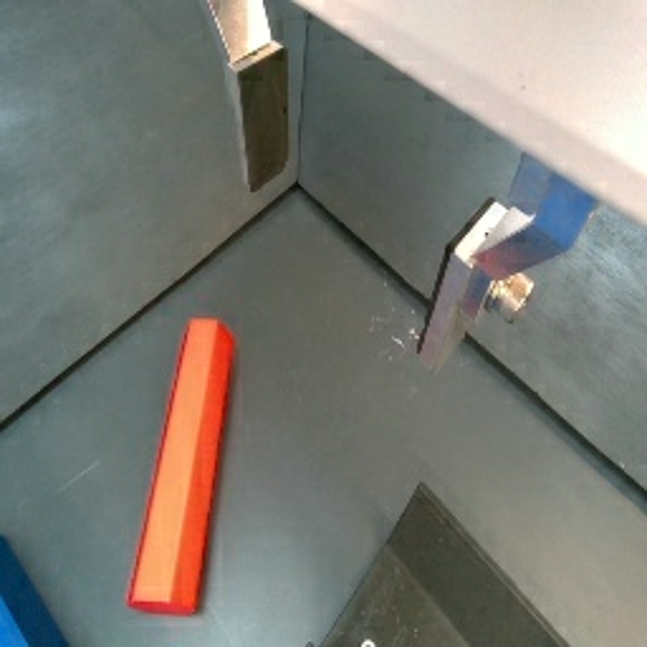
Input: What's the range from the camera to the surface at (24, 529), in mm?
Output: Somewhere near 272 millimetres.
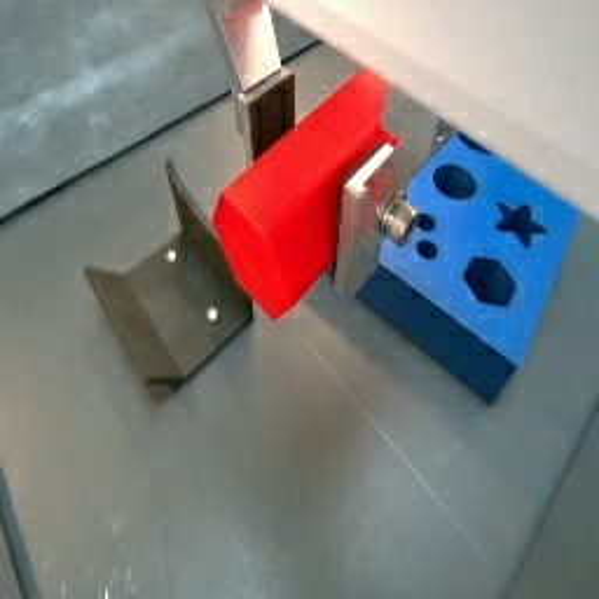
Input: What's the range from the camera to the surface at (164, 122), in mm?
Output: Somewhere near 493 millimetres.
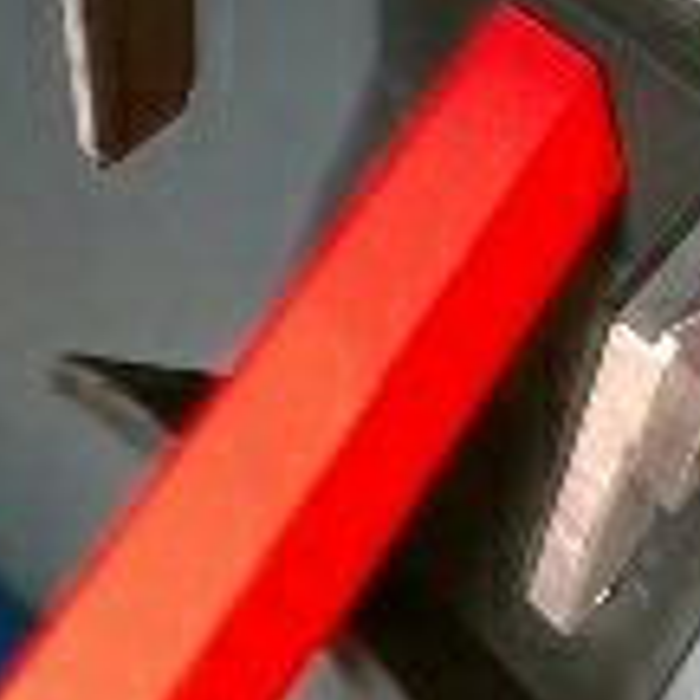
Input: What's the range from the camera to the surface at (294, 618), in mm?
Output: Somewhere near 173 millimetres.
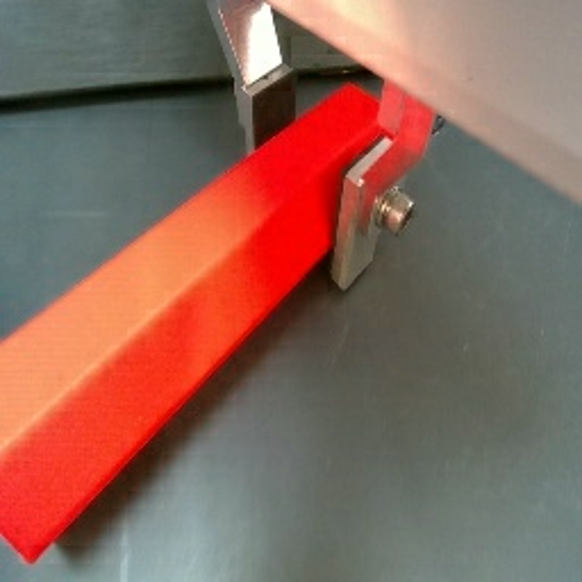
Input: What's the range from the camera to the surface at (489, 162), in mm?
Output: Somewhere near 183 millimetres.
